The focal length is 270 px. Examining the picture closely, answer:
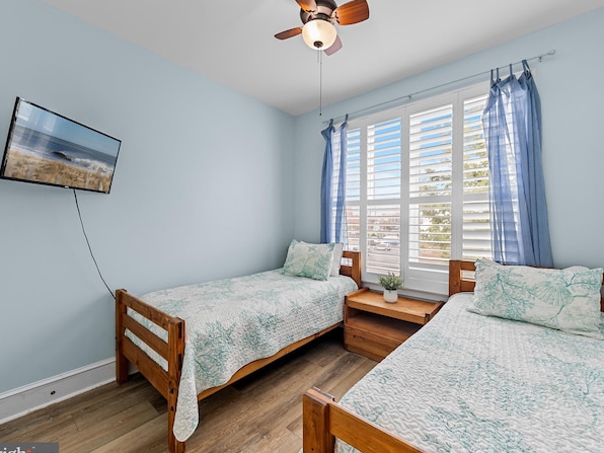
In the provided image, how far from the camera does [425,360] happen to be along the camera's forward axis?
126cm

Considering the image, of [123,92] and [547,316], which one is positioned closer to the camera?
[547,316]

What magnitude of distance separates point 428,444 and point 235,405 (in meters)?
1.50

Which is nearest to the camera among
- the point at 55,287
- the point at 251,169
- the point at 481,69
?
the point at 55,287

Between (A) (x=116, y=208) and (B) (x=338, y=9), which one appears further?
(A) (x=116, y=208)

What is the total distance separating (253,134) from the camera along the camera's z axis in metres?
3.27

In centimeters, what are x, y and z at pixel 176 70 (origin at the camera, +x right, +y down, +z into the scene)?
(-117, -146, 254)

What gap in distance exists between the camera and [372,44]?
7.28ft

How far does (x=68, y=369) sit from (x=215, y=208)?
171 centimetres

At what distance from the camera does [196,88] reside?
2693 mm

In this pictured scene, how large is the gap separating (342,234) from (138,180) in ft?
6.96

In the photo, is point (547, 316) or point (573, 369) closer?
point (573, 369)

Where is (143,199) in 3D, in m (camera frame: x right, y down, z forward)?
(-1.36, -0.24, 2.34)

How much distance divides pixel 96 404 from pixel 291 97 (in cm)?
333

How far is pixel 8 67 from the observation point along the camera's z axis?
1.74 meters

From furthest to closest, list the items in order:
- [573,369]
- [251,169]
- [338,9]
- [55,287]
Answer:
[251,169] > [55,287] > [338,9] > [573,369]

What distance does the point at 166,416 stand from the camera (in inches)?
69.6

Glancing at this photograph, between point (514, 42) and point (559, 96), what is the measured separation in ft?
1.94

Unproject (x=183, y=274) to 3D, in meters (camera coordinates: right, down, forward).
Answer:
(-1.13, 0.46, 2.62)

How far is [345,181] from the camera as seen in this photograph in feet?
10.4

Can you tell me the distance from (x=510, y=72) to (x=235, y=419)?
3.26 m

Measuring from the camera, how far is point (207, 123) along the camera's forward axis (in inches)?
110

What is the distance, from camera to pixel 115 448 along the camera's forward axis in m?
1.51
